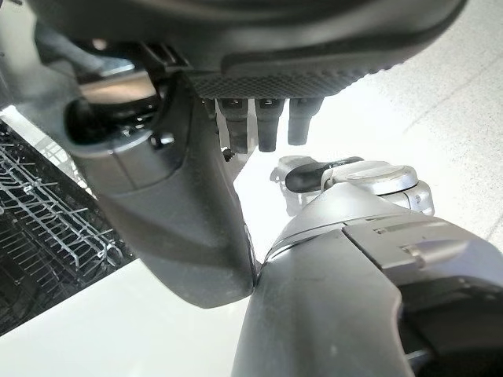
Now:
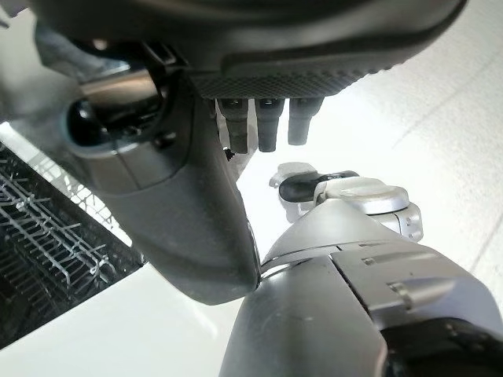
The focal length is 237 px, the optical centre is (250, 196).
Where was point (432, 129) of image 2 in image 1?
[442, 120]
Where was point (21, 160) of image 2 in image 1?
[28, 144]
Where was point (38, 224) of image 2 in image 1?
[45, 207]
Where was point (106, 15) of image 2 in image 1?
on the gripper
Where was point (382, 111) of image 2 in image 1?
[392, 101]
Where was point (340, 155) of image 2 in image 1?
[347, 145]
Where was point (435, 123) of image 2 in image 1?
[445, 115]
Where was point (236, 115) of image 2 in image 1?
on the gripper
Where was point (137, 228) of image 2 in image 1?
on the gripper
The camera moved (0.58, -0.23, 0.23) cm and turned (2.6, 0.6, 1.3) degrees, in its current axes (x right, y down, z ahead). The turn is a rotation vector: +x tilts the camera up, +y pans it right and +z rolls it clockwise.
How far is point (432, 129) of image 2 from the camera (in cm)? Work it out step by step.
Match in image 1: (442, 120)
Lens distortion: small
Corrected for the turn = (442, 120) rotated by (-2.6, -0.6, -1.3) degrees = (434, 128)
Disparity in x = 434 - 432 = 2 px, too small to triangulate
Depth ≈ 64.0 cm
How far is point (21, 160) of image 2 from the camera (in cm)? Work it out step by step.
Match in image 1: (28, 144)
Lens distortion: small
Corrected for the turn = (28, 144) rotated by (-2.6, -0.6, -1.3) degrees = (24, 160)
Disparity in x = 24 - 21 = 3 px, too small to triangulate
Depth ≈ 68.4 cm
